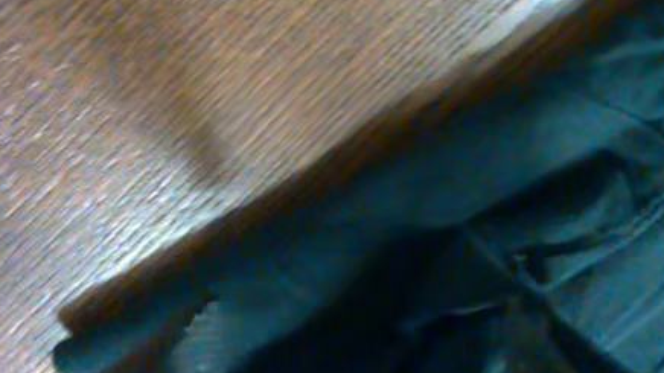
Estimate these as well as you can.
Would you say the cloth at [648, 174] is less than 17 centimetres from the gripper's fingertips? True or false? true
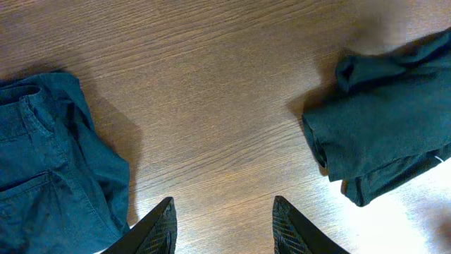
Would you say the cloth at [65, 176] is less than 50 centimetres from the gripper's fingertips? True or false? true
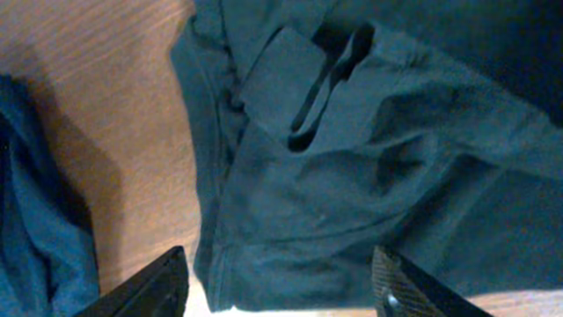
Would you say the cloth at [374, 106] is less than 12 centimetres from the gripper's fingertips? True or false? true
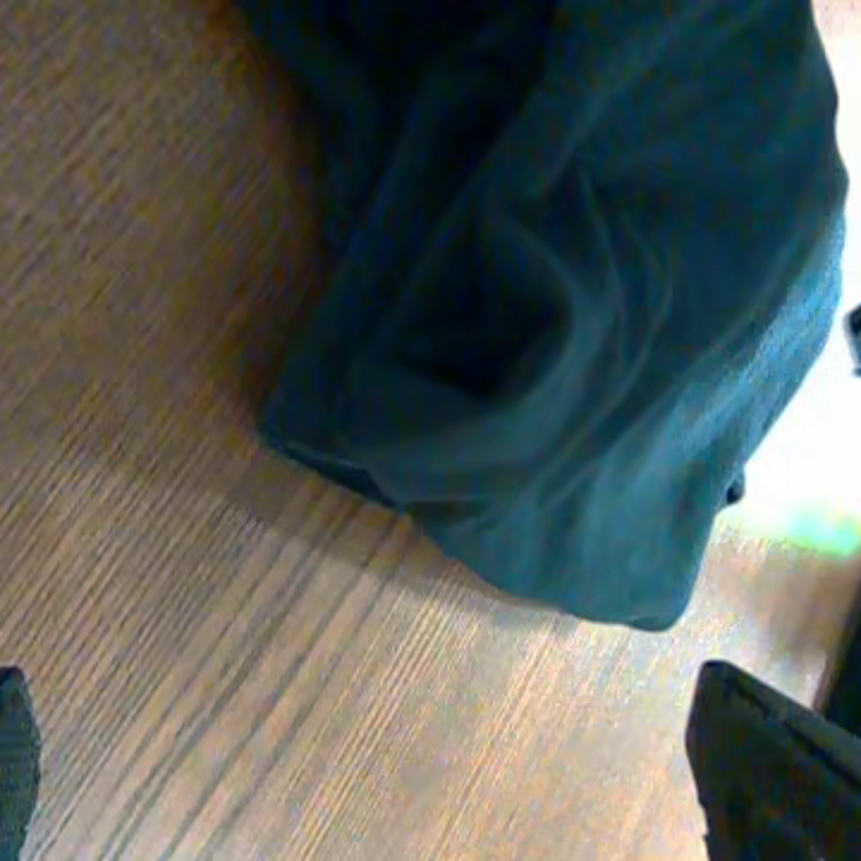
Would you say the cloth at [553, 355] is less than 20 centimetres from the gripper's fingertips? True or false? true
